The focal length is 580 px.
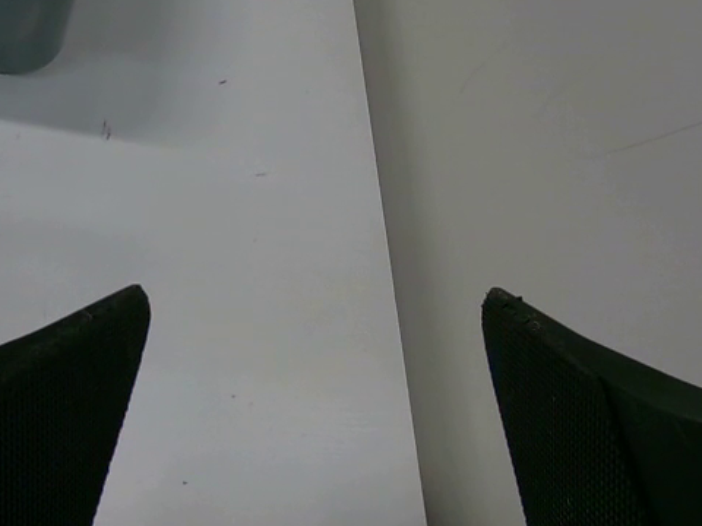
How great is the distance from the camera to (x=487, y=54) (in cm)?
44.8

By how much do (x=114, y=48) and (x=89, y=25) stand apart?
2.6 cm

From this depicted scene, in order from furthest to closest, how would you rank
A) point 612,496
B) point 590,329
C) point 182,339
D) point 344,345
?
1. point 344,345
2. point 182,339
3. point 590,329
4. point 612,496

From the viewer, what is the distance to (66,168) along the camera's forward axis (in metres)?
0.379

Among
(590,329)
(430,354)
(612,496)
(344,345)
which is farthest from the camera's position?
(430,354)

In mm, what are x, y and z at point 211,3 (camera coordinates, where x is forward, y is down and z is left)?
(494, -232, 125)

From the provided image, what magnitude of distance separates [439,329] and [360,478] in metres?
0.133

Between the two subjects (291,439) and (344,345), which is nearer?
(291,439)

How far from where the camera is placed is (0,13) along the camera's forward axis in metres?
0.317

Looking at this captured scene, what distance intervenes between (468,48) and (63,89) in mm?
317

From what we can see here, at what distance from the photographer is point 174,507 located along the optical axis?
343mm

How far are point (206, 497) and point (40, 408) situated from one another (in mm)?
286

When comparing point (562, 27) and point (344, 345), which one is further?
point (344, 345)

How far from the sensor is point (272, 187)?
0.455 m

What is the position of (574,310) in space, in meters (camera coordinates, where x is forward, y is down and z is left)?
(0.363, 0.029, -0.139)

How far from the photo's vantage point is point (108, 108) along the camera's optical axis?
41.0 cm

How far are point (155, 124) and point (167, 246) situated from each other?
99mm

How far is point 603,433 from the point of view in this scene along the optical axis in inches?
3.33

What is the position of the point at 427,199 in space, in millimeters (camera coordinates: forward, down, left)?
(499, -56, -66)

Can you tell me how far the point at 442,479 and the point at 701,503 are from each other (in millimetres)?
412

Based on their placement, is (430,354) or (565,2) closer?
(565,2)

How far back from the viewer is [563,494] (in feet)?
0.327

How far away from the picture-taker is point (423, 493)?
1.529 feet
